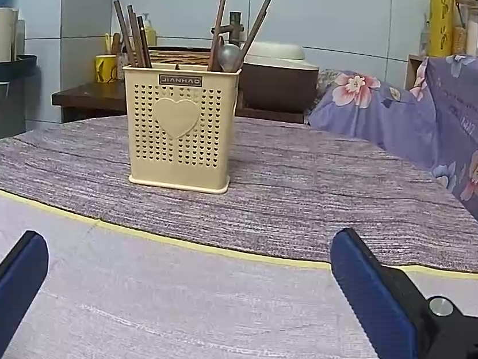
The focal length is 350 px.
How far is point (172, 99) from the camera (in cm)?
42.3
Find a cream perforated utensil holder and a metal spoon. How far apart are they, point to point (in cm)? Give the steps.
Cream perforated utensil holder: at (180, 128), depth ≈ 43.2 cm
Metal spoon: at (231, 55), depth ≈ 44.8 cm
Gap across the image ≈ 11.5 cm
Depth gap = 44.8 - 43.2 = 1.6 cm
Straight-line distance = √(gap across the image² + depth gap²) = √(11.5² + 1.6²) = 11.6 cm
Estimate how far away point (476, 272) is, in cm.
25.0
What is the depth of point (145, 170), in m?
0.462
